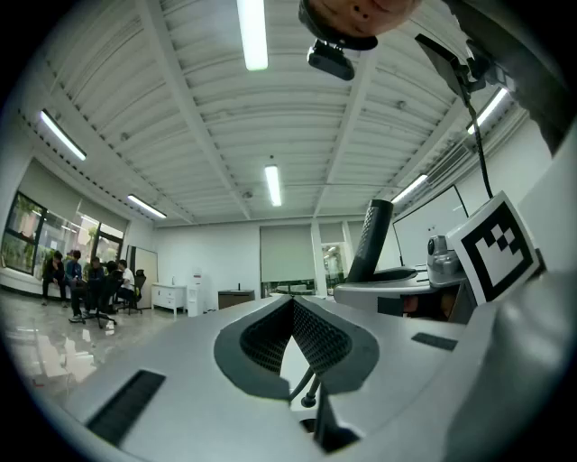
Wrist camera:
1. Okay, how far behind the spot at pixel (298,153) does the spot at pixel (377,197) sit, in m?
1.24 meters.
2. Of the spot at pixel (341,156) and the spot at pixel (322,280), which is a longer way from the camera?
The spot at pixel (322,280).
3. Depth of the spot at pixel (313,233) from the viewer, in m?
3.96 meters.
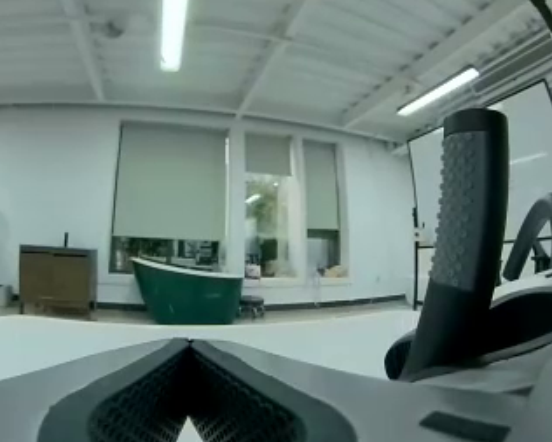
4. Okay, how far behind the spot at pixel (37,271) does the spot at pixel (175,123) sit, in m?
1.38 meters.
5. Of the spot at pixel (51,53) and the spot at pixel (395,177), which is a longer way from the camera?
The spot at pixel (395,177).
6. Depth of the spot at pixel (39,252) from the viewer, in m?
1.94 meters.
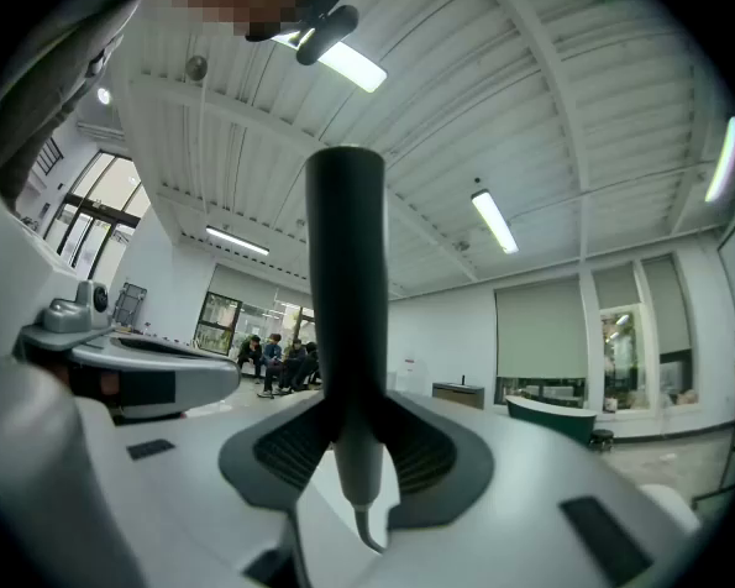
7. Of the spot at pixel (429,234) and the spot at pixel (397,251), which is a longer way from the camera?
The spot at pixel (397,251).
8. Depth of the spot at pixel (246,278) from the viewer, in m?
4.26 meters.
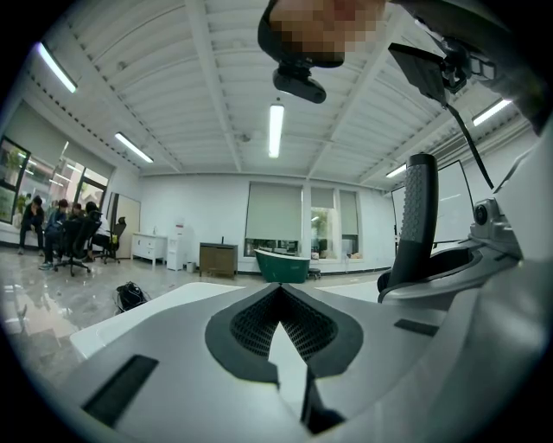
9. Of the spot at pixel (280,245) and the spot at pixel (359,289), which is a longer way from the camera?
The spot at pixel (280,245).
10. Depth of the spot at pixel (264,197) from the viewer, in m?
3.59 meters.
